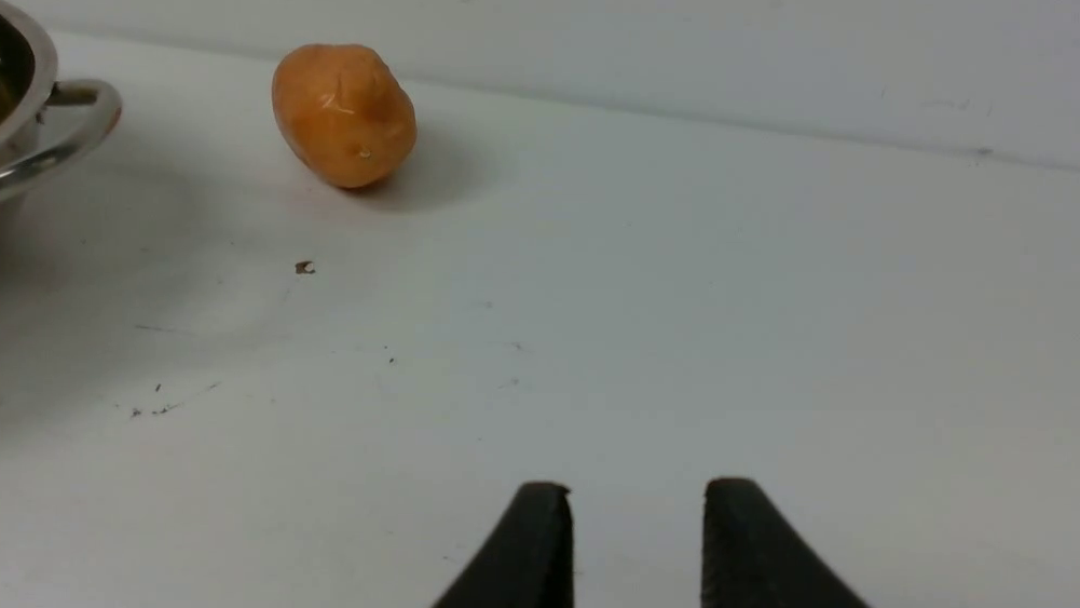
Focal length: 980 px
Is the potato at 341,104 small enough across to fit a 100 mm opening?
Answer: Yes.
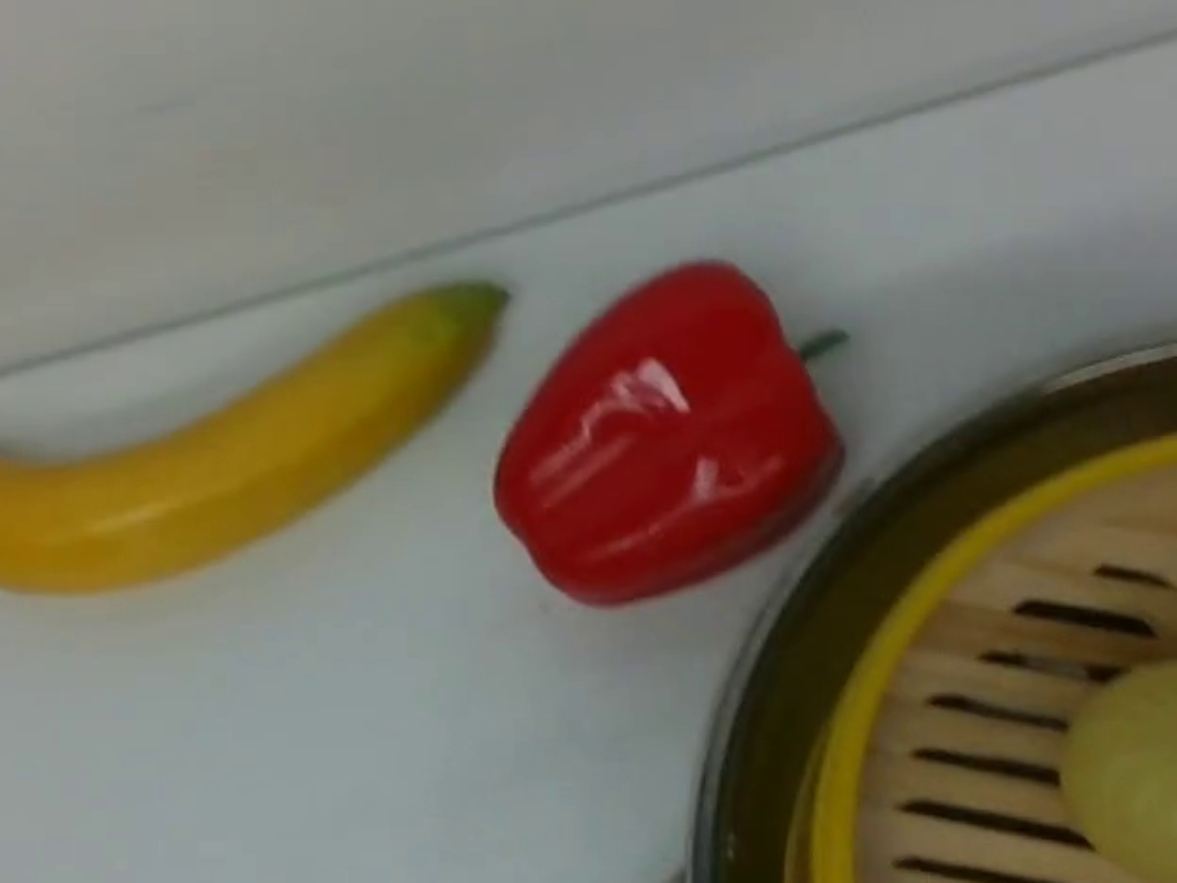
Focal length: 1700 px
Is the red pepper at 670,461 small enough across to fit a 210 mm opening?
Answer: Yes.
